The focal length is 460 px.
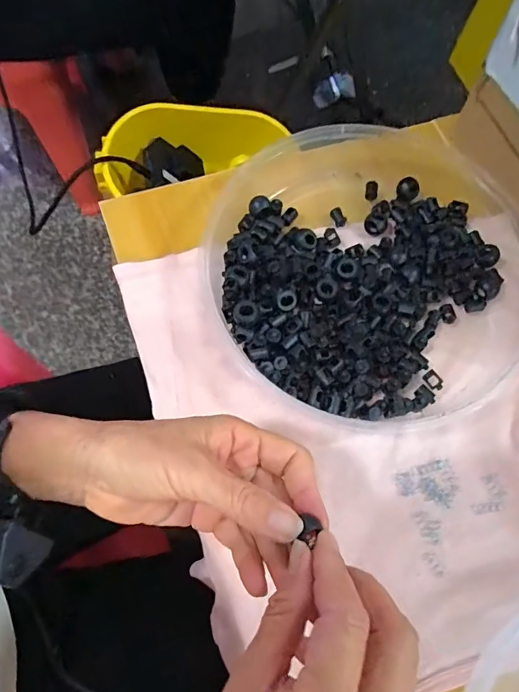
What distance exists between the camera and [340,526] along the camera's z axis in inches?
11.37

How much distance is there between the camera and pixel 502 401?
1.043 ft

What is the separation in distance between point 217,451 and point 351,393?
4.27 inches

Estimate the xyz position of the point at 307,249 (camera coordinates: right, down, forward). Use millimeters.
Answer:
(37, -71, 354)

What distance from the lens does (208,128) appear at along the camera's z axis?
0.617 metres

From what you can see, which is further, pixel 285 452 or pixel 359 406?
pixel 359 406

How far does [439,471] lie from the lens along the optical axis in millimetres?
303

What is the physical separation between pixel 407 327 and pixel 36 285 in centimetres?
80.0

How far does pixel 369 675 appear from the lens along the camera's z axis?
163 mm

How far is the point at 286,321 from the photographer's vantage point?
0.324 m

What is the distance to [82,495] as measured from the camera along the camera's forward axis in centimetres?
24.4

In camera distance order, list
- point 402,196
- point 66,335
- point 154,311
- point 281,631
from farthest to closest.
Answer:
point 66,335
point 402,196
point 154,311
point 281,631

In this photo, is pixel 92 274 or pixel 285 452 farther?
pixel 92 274

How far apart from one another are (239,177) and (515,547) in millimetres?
319

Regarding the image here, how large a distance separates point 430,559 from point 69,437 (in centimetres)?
23.1

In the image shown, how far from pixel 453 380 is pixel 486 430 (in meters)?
0.041

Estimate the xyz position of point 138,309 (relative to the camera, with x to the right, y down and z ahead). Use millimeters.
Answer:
(-86, -25, 338)

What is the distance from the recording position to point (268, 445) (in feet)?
0.821

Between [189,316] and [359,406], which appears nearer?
[359,406]

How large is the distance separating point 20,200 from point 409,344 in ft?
3.000

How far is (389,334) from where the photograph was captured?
0.326 meters

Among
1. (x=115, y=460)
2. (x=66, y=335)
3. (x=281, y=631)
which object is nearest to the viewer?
(x=281, y=631)

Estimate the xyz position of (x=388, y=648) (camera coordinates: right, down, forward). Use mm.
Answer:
(50, 118, 168)
